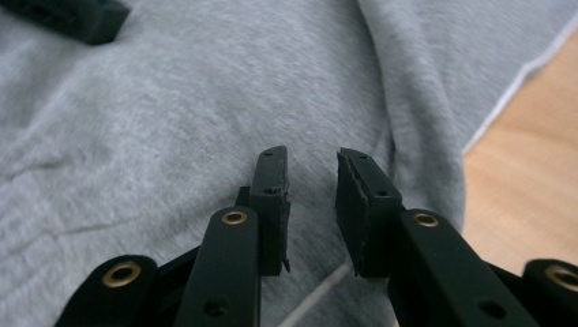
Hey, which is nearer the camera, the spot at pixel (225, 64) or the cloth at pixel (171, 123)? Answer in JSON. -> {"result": "cloth at pixel (171, 123)"}
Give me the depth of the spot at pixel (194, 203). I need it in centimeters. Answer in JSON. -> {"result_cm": 9.7}
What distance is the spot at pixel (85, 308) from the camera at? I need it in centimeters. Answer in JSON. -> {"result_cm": 5.0}
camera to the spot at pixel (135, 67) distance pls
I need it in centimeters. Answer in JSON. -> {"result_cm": 13.2}
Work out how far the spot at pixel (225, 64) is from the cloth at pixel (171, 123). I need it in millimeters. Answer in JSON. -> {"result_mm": 45}
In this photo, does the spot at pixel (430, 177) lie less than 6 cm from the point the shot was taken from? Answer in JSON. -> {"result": false}
